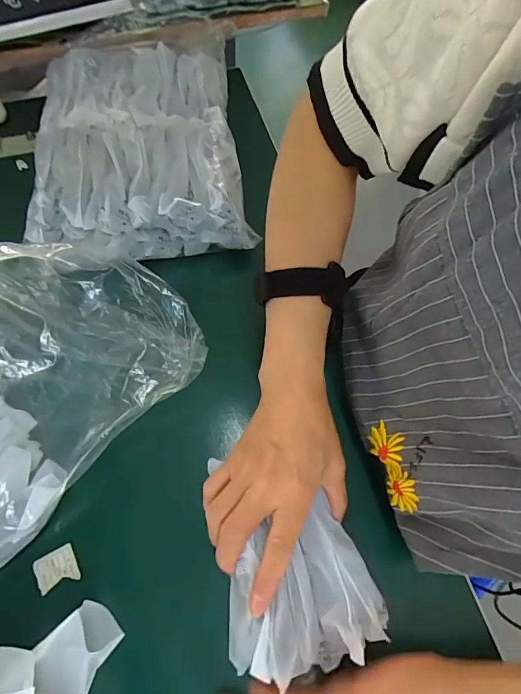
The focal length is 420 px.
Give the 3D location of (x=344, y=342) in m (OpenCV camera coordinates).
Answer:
(0.071, -0.004, 0.356)

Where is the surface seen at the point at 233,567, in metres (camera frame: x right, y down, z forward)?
(-0.019, 0.159, 0.301)

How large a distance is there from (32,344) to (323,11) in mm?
577

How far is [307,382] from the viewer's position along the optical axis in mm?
311

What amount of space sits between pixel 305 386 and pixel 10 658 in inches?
10.08

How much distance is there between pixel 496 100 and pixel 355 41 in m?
0.109

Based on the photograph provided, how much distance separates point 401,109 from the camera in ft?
0.777

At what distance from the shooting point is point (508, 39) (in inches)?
6.94

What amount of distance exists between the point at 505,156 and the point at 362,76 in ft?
0.350

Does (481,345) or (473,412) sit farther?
(473,412)

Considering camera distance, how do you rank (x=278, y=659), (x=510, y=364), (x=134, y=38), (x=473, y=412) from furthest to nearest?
(x=134, y=38) > (x=278, y=659) > (x=473, y=412) > (x=510, y=364)

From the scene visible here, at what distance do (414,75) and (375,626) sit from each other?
33.5 cm

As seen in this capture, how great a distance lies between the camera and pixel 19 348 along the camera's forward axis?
32.3 cm

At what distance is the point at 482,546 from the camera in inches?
9.98

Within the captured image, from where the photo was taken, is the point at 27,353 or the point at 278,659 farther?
the point at 27,353

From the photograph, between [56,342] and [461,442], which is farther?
[56,342]

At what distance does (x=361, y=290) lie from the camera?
341mm

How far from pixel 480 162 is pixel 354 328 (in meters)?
0.167

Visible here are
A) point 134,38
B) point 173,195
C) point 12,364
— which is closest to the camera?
point 12,364

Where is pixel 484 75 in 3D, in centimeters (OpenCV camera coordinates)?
(10.1, -12.2, 18.9)

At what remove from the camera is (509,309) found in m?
0.190

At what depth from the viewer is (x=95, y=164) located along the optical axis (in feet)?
1.352

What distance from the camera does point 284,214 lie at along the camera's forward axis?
37.4cm
